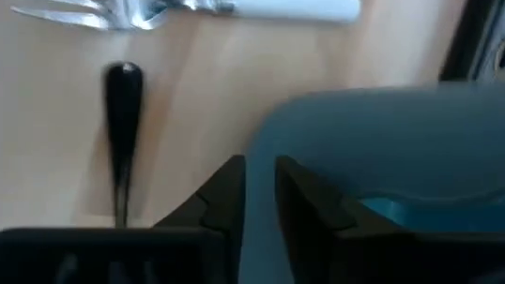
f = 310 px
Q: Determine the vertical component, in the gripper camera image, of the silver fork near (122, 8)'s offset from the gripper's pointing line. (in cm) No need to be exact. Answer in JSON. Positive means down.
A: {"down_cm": -5}
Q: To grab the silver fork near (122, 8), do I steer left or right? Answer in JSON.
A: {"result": "left"}
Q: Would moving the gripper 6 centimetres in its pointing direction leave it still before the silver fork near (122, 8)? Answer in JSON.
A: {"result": false}
